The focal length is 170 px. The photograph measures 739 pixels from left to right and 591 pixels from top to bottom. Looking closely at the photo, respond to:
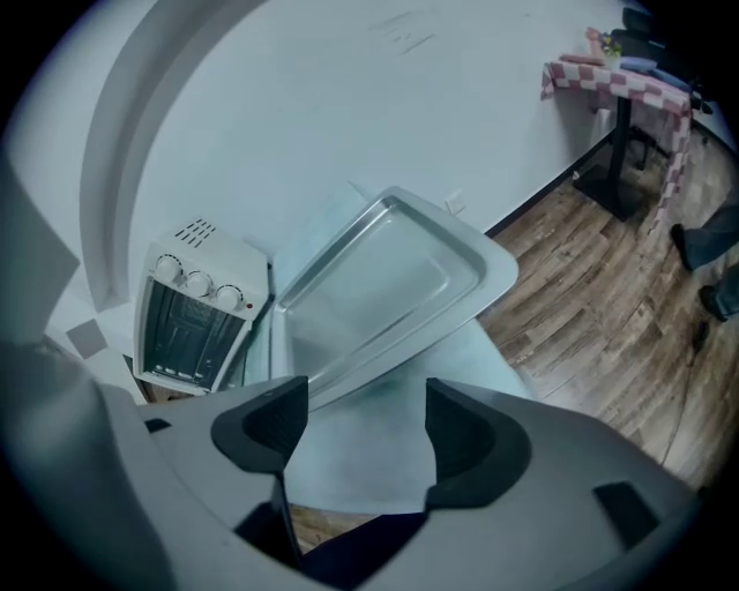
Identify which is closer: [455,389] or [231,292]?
[455,389]

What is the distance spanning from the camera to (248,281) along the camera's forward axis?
306mm

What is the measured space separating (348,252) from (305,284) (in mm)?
93

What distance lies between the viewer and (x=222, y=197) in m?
0.417

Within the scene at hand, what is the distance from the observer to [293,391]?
6.8 cm

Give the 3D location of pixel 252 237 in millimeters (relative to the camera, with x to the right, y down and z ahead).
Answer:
(-381, -178, 495)

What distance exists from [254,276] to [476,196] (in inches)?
30.33

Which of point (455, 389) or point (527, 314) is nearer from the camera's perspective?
point (455, 389)

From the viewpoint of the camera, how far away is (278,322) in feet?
0.916

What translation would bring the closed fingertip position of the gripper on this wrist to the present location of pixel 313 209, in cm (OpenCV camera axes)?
(-16.5, -30.8, 39.2)

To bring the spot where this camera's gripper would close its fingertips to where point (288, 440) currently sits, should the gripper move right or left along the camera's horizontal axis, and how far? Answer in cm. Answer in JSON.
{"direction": "left", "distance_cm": 2.9}

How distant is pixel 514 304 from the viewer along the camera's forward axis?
798 millimetres

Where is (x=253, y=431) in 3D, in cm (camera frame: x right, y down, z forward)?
(-3.7, 4.4, 4.0)

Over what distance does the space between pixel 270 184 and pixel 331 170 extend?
0.611 ft

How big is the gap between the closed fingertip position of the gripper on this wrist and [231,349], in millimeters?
386

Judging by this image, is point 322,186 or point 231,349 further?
point 322,186

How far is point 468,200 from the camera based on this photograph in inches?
22.28

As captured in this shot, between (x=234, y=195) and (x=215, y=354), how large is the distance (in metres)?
0.463

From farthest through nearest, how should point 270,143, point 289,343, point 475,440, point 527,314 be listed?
point 527,314 → point 270,143 → point 289,343 → point 475,440

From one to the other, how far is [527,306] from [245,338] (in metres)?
1.217

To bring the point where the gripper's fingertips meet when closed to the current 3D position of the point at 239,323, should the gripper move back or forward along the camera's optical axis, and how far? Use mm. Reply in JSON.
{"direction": "forward", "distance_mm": 217}

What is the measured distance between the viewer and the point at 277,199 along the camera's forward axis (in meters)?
0.458

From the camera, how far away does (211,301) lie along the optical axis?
10.39 inches

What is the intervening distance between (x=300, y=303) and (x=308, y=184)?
376 mm

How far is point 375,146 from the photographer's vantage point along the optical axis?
1.353 ft

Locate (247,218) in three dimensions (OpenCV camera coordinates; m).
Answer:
(-0.386, -0.233, 0.467)

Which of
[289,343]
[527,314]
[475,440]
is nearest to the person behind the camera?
[475,440]
